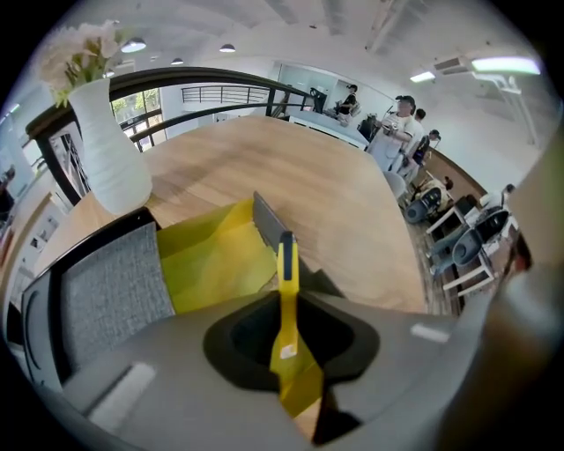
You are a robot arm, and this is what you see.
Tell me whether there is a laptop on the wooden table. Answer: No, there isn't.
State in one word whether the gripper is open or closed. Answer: Closed
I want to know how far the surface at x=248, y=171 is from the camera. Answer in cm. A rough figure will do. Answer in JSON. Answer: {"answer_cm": 29}
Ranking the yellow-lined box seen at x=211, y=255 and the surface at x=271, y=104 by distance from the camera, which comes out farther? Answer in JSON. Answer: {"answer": "surface at x=271, y=104"}
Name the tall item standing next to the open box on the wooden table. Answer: A white vase with flowers
